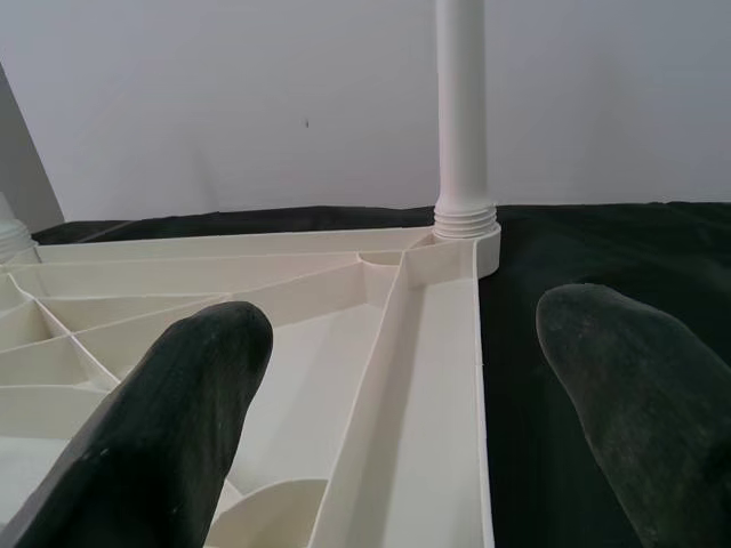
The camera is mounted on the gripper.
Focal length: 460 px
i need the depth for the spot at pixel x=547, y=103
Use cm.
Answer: Approximately 49.8 cm.
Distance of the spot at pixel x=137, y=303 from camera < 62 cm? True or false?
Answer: True
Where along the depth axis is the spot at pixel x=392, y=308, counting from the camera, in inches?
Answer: It's 11.3 in away.
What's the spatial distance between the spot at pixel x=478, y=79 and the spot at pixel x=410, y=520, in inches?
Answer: ~11.6 in
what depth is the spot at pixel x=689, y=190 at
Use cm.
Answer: Roughly 47.6 cm from the viewpoint.
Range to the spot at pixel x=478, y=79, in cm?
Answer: About 33.6 cm from the camera.
